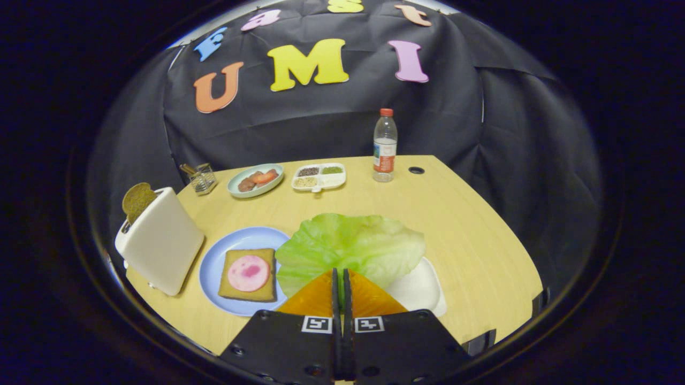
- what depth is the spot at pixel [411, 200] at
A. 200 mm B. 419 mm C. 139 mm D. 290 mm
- B.
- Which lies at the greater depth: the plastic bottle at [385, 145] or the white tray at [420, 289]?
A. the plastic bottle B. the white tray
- A.
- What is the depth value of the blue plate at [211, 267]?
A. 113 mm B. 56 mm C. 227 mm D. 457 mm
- C.
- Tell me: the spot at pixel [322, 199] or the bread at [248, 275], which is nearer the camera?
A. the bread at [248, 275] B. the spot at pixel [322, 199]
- A.
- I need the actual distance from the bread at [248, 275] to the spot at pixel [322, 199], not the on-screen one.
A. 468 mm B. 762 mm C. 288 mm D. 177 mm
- C.
